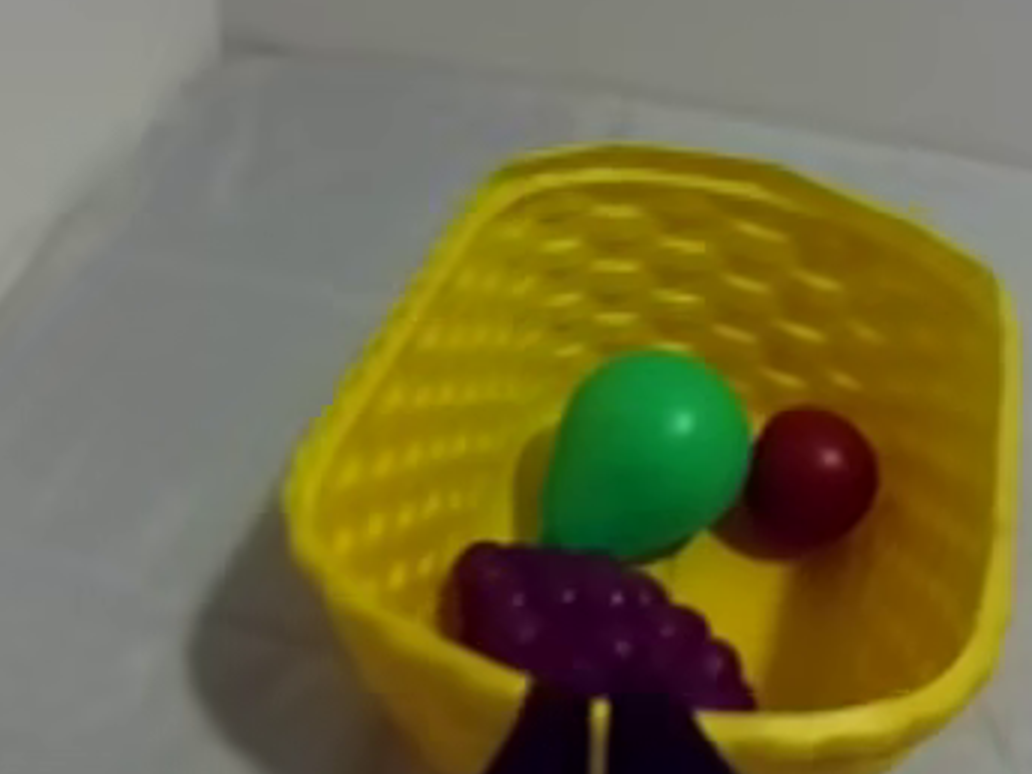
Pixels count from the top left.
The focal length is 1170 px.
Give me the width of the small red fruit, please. 5 cm.
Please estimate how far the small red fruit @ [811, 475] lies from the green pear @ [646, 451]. 6 cm.
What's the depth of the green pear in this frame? 40 cm.
